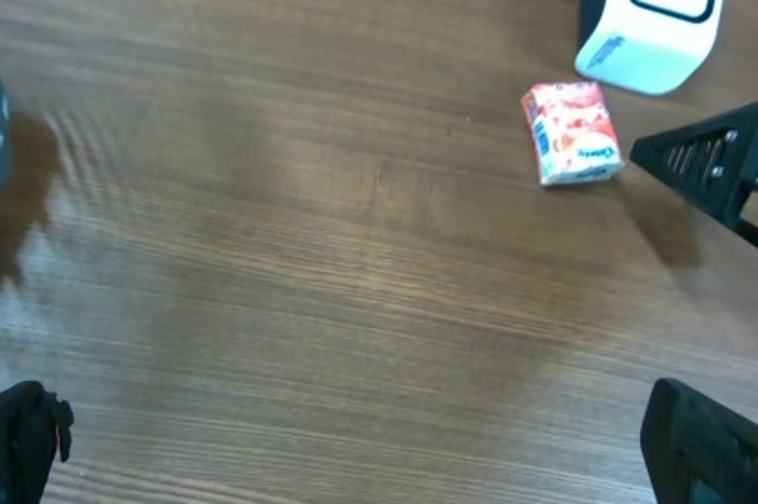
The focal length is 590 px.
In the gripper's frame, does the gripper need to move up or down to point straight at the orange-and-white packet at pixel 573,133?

You'd move down.

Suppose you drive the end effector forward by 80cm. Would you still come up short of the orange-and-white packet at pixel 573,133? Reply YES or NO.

NO

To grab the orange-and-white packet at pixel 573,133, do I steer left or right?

From what I can see, right.

